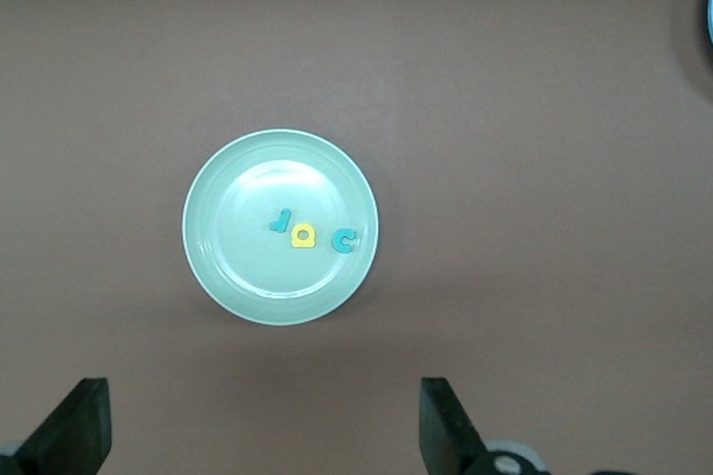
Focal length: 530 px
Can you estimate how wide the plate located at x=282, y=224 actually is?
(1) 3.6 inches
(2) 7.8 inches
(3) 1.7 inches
(2) 7.8 inches
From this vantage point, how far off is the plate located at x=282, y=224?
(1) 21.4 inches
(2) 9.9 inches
(1) 21.4 inches
